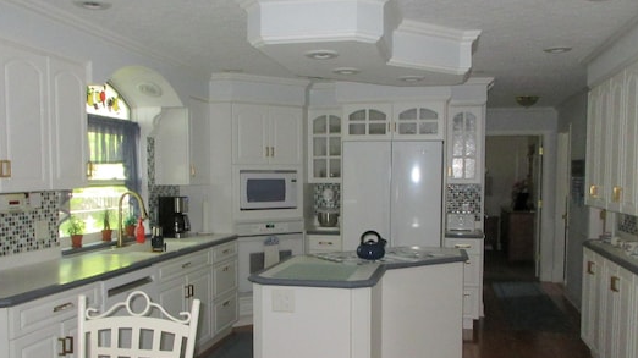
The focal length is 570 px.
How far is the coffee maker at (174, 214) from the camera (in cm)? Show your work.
Endpoints: (174, 195), (174, 237)
Real size ≈ 36.3 cm
Size in pixels = 237 - 195 = 42 px
Distance from the camera = focal length · real size / size in pixels = 570 · 36.3 / 42 = 492.6 cm
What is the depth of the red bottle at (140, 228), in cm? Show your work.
Endpoints: (138, 217), (141, 243)
Real size ≈ 20.9 cm
Size in pixels = √((141 - 138)² + (243 - 217)²) = 26 px
Distance from the camera = focal length · real size / size in pixels = 570 · 20.9 / 26 = 458.2 cm
